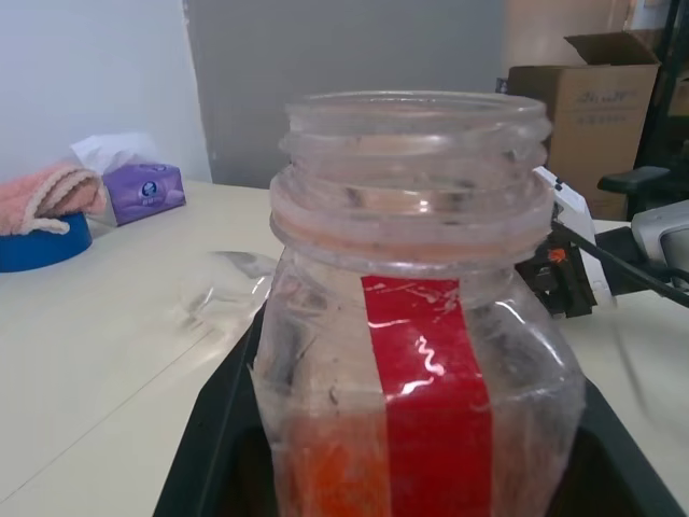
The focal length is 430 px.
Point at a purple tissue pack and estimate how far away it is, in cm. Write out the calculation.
Position in the image: (142, 189)
Edges: (131, 165), (147, 216)
Span in pixels = sqrt((147 - 131)**2 + (216 - 165)**2) = 53 px
Actual span ~ 8.2 cm
Depth = focal length * actual span / span in pixels = 430 * 8.2 / 53 = 66.5 cm
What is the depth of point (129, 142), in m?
0.669
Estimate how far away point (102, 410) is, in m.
0.285
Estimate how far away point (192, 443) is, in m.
0.061
